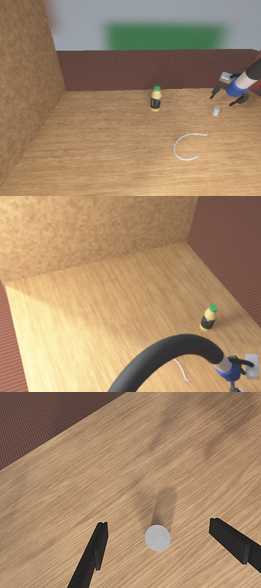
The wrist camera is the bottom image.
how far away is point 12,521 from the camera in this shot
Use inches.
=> About 8.5 in.
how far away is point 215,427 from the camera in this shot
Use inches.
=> About 8.6 in.
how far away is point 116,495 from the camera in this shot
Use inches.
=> About 7.9 in.
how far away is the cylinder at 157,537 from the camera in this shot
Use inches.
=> About 5.4 in.
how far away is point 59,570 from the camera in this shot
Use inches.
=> About 6.9 in.
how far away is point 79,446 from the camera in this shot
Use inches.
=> About 10.1 in.
